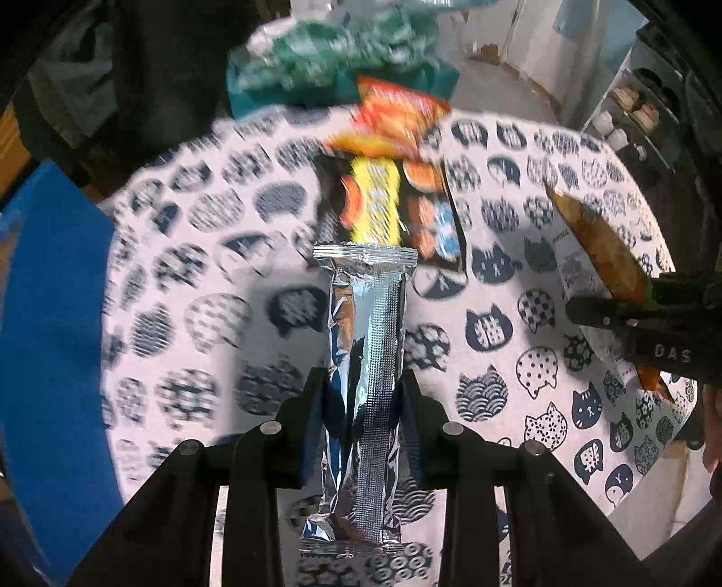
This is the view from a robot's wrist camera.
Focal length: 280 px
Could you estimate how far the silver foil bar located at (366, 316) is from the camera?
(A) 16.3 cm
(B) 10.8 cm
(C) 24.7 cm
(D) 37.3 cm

B

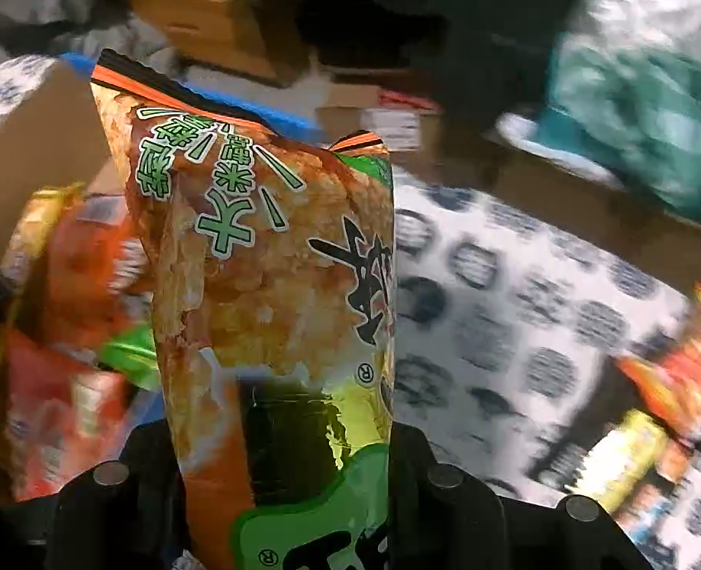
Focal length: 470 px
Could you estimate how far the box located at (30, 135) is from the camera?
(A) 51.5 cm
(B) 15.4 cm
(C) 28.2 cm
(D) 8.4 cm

C

